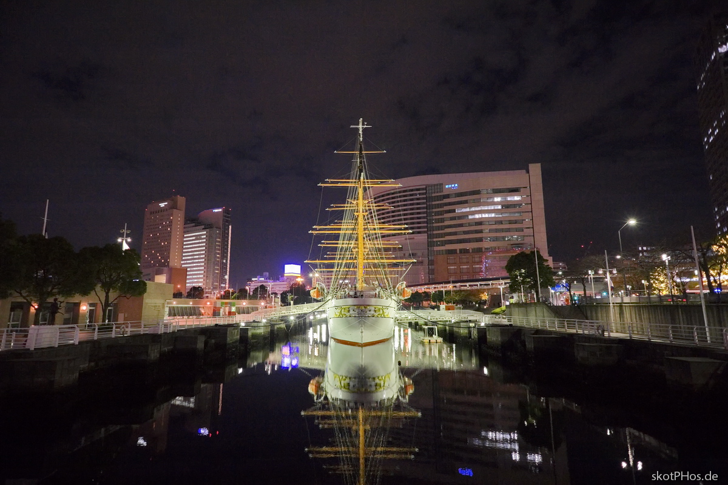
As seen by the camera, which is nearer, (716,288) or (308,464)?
(308,464)

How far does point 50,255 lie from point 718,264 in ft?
174

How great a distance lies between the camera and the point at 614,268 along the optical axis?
182ft

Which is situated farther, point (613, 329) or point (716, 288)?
point (716, 288)

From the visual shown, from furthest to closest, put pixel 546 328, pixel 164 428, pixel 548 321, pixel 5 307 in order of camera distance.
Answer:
1. pixel 548 321
2. pixel 546 328
3. pixel 5 307
4. pixel 164 428

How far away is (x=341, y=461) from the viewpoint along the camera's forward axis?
11117mm

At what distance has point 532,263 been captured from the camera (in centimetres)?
5369

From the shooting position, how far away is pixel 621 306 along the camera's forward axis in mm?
30609

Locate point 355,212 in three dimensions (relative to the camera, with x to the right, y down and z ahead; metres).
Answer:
(-1.05, -3.89, 48.53)

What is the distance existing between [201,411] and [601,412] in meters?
16.7

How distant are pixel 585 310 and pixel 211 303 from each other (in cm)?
6344

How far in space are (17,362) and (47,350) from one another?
1345 millimetres

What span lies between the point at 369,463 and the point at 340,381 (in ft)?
39.1

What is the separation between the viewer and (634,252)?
142ft

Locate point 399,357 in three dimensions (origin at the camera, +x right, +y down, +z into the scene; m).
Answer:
(3.07, 9.93, 32.78)

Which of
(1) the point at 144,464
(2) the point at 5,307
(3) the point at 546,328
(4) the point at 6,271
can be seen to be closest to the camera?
(1) the point at 144,464

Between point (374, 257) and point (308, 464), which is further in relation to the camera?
point (374, 257)

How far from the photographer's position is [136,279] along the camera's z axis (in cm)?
3303

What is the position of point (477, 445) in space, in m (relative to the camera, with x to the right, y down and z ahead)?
(3.67, 6.54, 12.22)

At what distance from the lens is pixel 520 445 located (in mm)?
12141

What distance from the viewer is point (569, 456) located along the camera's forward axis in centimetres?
1131

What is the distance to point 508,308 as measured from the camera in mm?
50156

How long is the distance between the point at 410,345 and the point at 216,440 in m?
32.2
